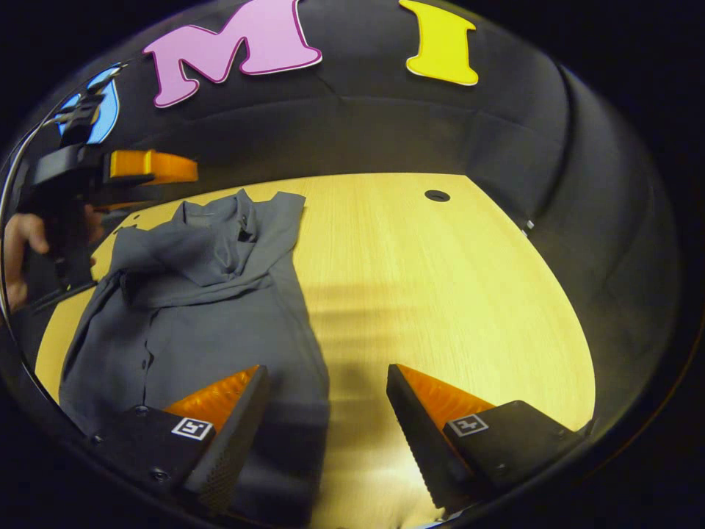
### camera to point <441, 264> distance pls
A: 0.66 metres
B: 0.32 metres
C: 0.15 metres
B

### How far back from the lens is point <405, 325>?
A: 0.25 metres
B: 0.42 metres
A

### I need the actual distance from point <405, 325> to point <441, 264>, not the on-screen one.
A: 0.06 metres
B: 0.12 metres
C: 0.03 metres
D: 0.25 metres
B

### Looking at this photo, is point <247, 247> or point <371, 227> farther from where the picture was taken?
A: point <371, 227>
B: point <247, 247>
A

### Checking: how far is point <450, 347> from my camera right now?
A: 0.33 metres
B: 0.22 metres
B

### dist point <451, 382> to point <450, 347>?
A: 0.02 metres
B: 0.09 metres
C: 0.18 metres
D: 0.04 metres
D

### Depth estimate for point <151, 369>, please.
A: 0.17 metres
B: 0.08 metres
A

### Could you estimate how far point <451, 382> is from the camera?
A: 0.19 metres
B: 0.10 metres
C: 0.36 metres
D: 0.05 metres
A

